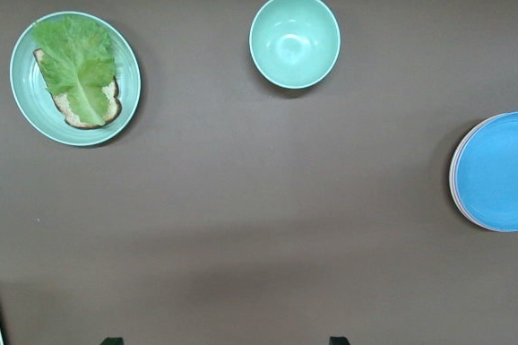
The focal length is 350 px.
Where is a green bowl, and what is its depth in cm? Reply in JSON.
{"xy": [296, 40], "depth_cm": 54.9}
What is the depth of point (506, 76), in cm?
57.7
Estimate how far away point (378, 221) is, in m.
0.611
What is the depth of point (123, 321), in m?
0.627
